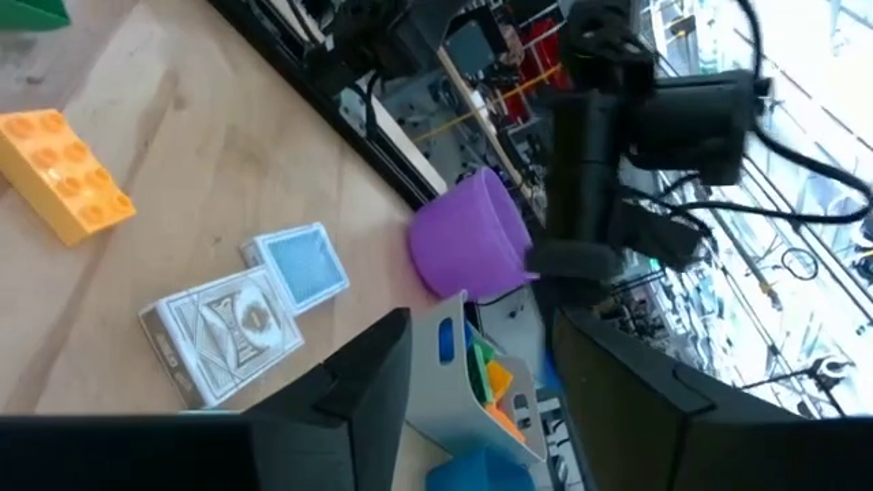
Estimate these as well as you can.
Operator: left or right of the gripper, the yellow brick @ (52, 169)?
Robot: My answer: left.
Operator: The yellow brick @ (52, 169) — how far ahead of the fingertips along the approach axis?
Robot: Approx. 11.5 centimeters.
